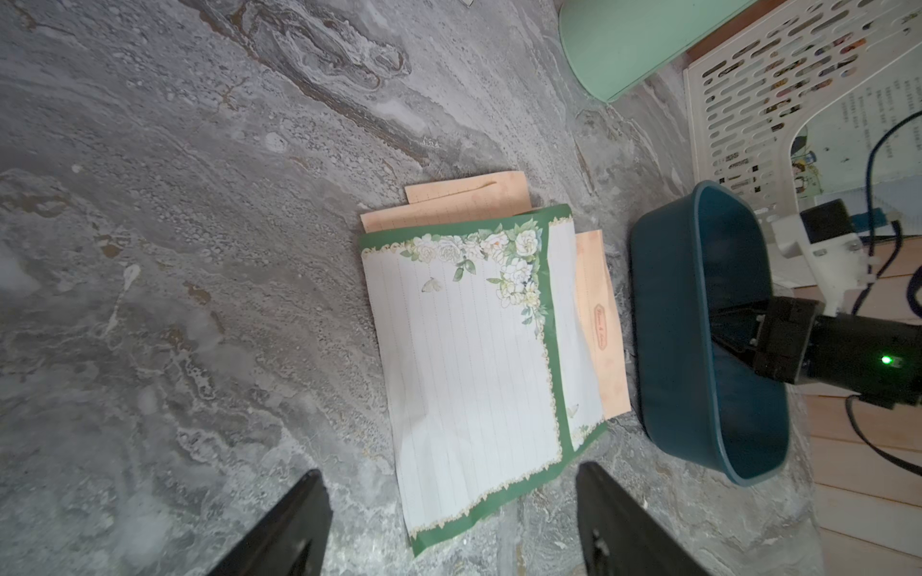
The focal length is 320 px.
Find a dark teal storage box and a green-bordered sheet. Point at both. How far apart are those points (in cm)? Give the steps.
Dark teal storage box: pixel (715, 411), depth ≈ 24.4 cm
Green-bordered sheet: pixel (494, 402), depth ≈ 20.2 cm
Offset in the image plane ≈ 17.4 cm
Depth offset = 24.4 − 20.2 = 4.2 cm
Straight-line distance = √(offset in the image plane² + depth offset²) = √(17.4² + 4.2²) = 17.9 cm
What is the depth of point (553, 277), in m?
0.221
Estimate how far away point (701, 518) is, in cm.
33.1
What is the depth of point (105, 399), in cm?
12.8
